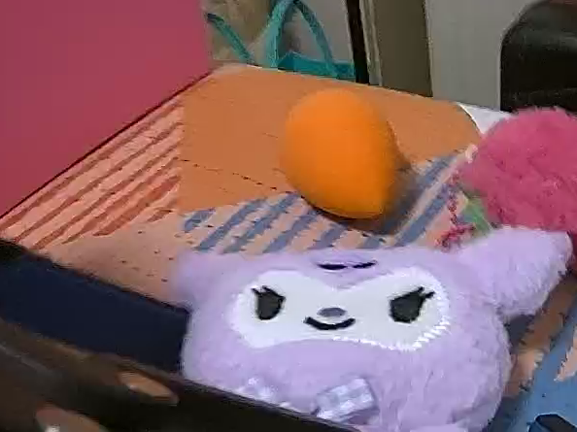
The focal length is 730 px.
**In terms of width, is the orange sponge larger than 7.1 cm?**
No.

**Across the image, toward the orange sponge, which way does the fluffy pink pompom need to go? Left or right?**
Left.

